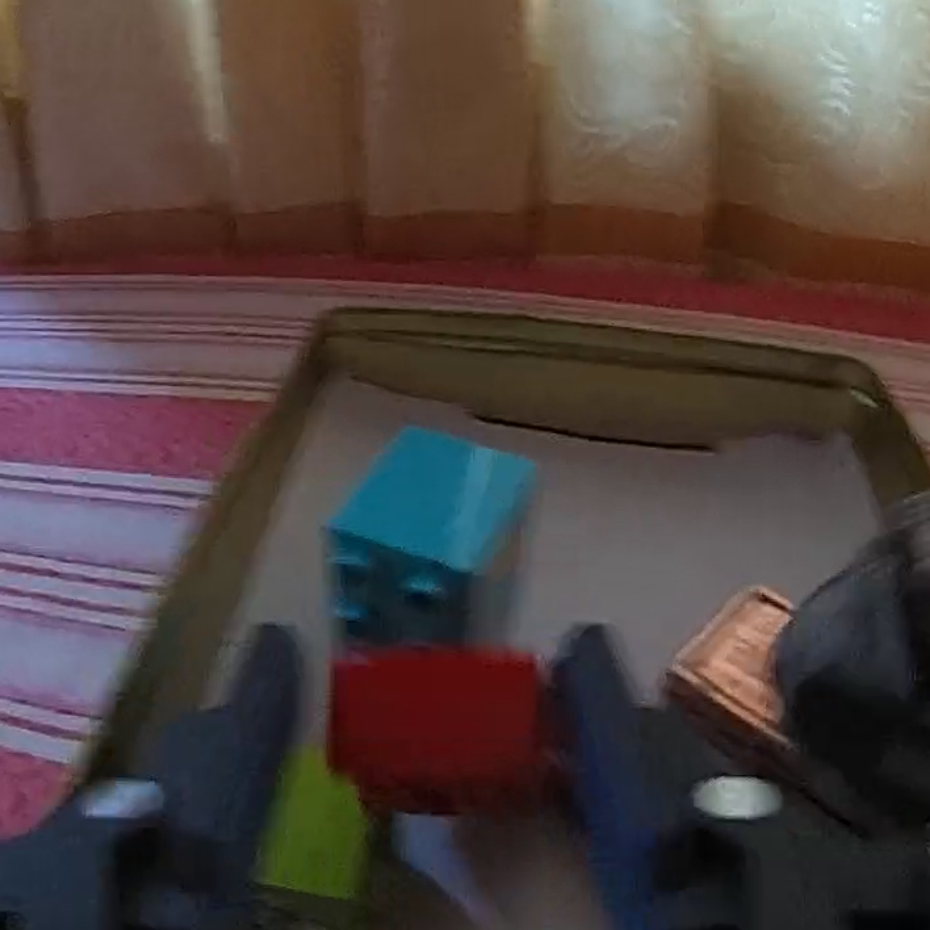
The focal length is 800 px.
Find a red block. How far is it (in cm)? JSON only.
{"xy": [426, 728], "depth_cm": 10.4}
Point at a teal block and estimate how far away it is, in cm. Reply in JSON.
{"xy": [426, 544], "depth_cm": 14.8}
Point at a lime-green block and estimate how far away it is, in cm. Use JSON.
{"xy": [317, 846], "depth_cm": 13.2}
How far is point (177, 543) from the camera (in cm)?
24.4
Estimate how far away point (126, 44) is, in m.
0.348
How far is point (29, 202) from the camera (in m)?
0.418
